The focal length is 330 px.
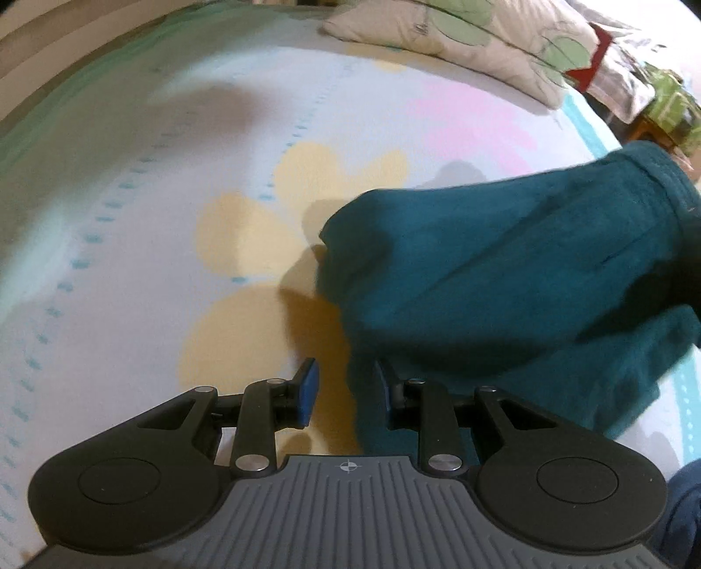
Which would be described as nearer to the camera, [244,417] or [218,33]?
[244,417]

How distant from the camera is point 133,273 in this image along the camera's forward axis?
217 millimetres

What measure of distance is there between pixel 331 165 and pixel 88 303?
0.256 metres

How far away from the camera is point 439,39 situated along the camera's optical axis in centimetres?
48.9

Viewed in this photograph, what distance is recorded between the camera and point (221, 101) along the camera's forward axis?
351mm

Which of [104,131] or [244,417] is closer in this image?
[244,417]

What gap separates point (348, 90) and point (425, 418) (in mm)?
456

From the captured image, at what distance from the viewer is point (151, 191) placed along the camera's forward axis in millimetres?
260

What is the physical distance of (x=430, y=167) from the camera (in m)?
0.332

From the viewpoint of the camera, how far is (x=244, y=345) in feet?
0.677

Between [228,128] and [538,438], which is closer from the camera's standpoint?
[538,438]

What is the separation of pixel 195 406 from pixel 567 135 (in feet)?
2.355

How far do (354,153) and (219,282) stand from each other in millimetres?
196

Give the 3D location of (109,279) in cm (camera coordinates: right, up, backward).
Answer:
(-19.0, 1.0, -21.0)

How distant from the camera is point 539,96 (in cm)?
53.4

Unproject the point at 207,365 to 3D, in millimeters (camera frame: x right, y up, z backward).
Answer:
(-91, -47, -195)

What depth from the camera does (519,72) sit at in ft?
1.641
